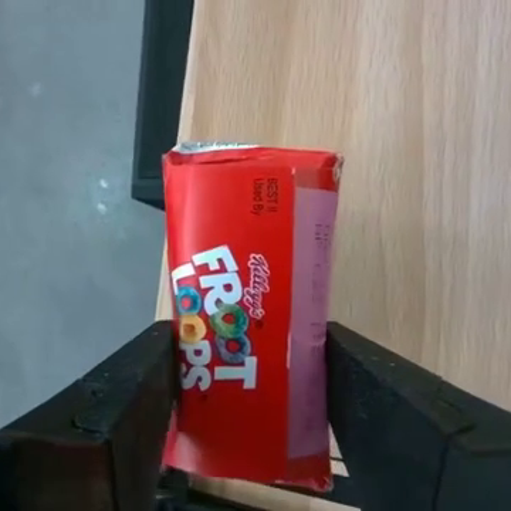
(1) what depth is the red cereal box located at (250, 193) at
Measure in centimetres. No need to be exact.
Solution: Around 9 centimetres
(2) To line the tool tip up with the red cereal box located at (250, 193), do you move up or down in the image?
Solution: Up
